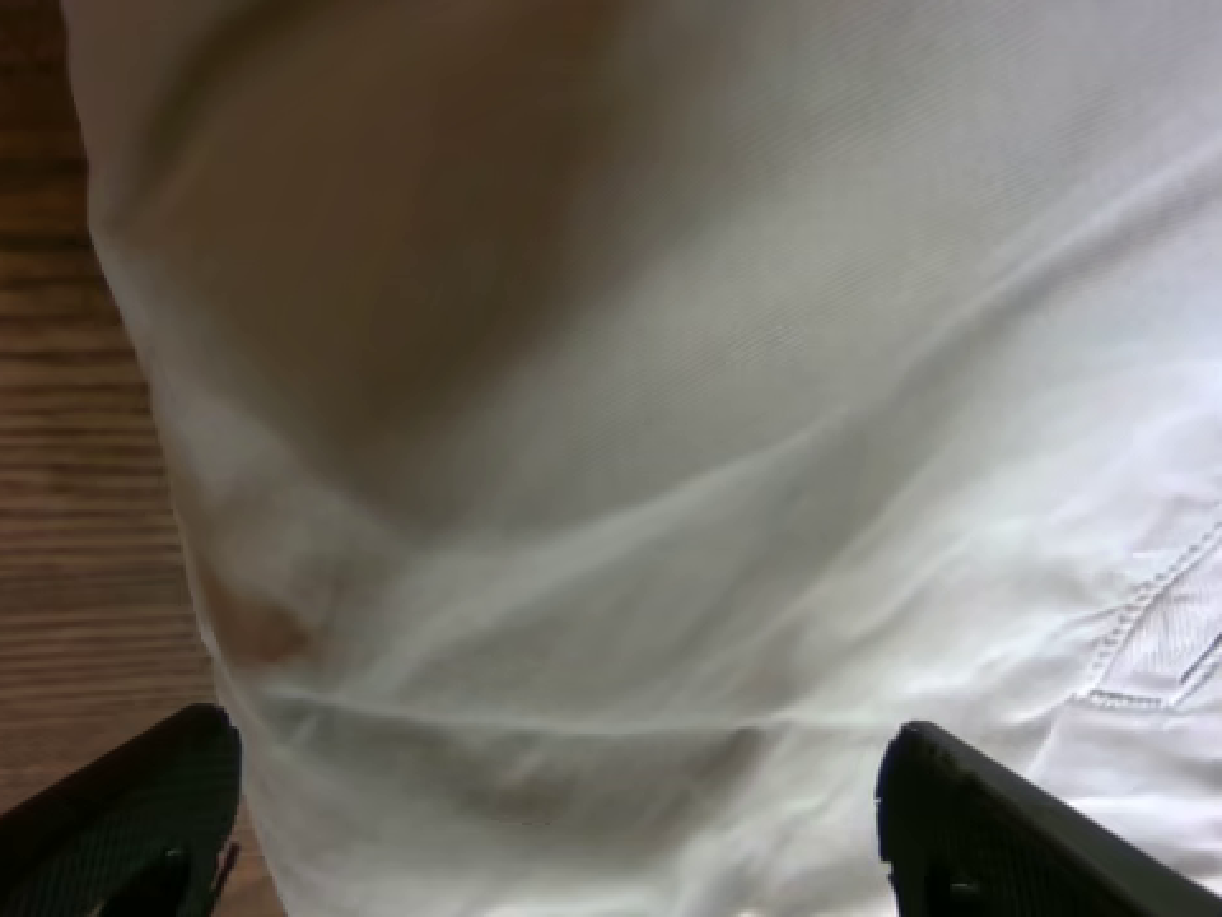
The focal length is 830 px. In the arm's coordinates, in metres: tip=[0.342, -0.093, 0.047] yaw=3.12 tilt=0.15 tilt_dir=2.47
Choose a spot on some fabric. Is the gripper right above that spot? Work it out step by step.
Fabric: at (757, 352)
Going straight down, the gripper lands at: (533, 585)
Offset right in the picture ≈ 0.030 m
Offset up in the picture ≈ 0.035 m
Picture right, in the arm's axes = (cos(yaw), sin(yaw)) = (cos(3.12), sin(3.12)) = (-1.000, 0.022)
Picture up, in the arm's axes = (-sin(yaw), cos(yaw)) = (-0.022, -1.000)
Move = offset right · picture right + offset up · picture up = 0.030 · (-1.000, 0.022) + 0.035 · (-0.022, -1.000) = (-0.031, -0.034) m
Target = tip + move = (0.342, -0.093) + (-0.031, -0.034) = (0.311, -0.127) m
Length of the move = √((-0.031)² + (-0.034)²) = 0.046 m
Lined up (within 0.02 m)? 0.046 ≥ 0.02, so no
